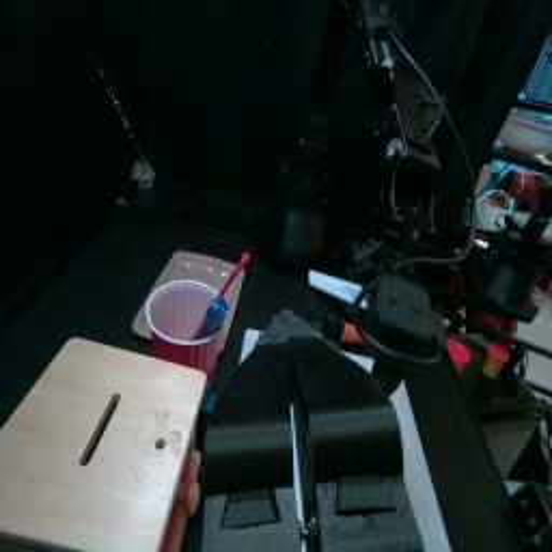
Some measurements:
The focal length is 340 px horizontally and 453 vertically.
distance camera the point at <412, 460>
a. 7.1 cm b. 15.7 cm c. 10.6 cm d. 23.3 cm
=> a
How far does the point at <369, 471> lie from the point of view of this shot?
a. 3.5 cm b. 7.2 cm c. 14.7 cm d. 30.0 cm
=> b
How far does the point at <369, 471> sit from the point at <412, 460>? I need it in cm.
=> 0.9 cm
